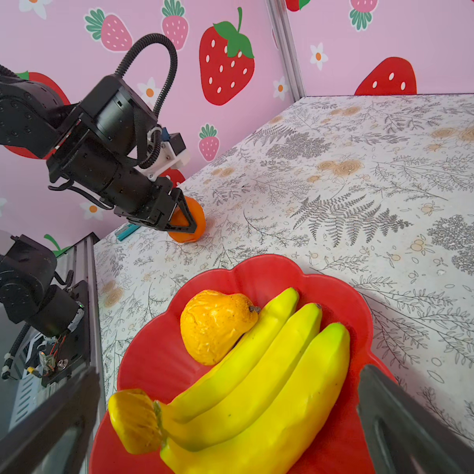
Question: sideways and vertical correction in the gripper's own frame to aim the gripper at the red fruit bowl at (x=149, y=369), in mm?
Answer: 85 mm left, 159 mm down

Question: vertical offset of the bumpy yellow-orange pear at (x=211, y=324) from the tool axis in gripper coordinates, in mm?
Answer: 96 mm down

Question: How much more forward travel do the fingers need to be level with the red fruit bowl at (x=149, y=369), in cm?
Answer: about 12.7 cm

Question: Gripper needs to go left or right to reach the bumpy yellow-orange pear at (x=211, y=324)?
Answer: left

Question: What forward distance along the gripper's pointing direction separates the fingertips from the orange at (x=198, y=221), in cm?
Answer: about 34.8 cm

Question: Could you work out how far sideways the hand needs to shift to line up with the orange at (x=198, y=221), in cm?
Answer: 5.5 cm left

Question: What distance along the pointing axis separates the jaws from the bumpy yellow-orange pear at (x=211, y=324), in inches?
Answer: about 4.9 in

